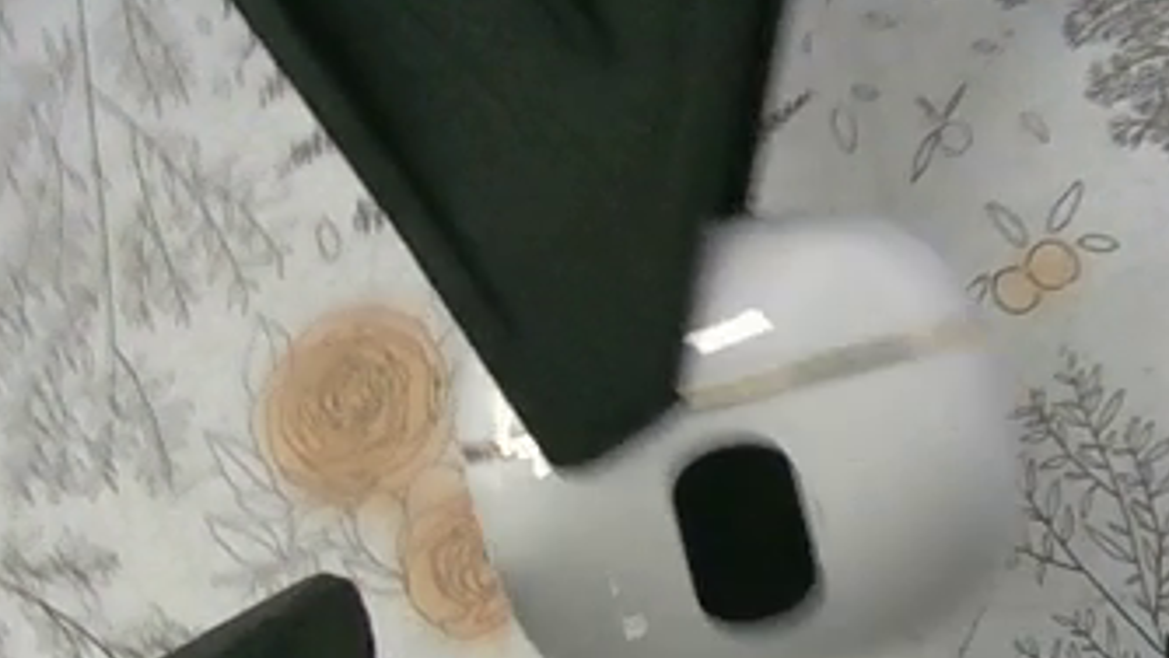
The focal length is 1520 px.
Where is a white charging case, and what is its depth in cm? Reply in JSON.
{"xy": [831, 446], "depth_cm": 14.0}
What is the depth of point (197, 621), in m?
0.287
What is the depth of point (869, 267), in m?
0.142
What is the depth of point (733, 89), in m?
0.136
